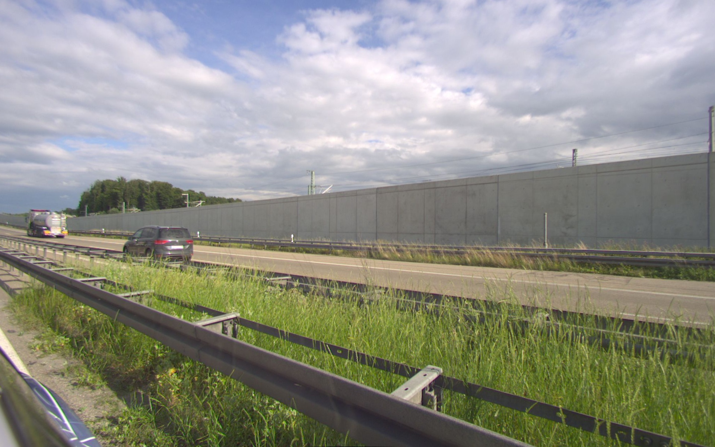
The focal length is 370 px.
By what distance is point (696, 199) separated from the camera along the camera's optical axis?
17.8 meters

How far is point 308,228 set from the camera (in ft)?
119

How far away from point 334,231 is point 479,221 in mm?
13500

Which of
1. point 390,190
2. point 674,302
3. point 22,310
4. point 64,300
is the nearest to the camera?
point 64,300

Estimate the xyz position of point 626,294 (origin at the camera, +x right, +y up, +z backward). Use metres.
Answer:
(6.88, -1.75, -9.31)

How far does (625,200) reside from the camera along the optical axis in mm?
19625

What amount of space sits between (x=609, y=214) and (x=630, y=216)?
94 centimetres

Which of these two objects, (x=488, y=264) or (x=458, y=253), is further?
(x=458, y=253)

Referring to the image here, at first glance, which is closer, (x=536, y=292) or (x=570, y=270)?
(x=536, y=292)

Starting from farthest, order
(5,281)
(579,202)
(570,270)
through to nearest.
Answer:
(579,202) > (570,270) > (5,281)

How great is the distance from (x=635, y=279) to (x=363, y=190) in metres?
21.1

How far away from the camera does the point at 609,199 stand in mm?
20127

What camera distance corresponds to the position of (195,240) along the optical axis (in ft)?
45.6

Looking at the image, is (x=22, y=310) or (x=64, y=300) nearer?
(x=64, y=300)

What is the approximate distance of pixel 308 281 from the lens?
11.4 metres

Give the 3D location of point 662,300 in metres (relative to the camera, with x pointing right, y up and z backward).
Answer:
(7.09, -1.74, -8.47)

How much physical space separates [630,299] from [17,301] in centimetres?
1270

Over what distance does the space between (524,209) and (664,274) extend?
9.61m

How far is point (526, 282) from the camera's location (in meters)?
11.5

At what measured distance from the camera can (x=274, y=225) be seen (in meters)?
39.8

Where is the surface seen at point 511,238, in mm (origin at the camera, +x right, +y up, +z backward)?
(10054, -978, -23494)

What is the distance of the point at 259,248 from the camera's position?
33069 millimetres

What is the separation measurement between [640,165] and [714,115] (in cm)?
2231
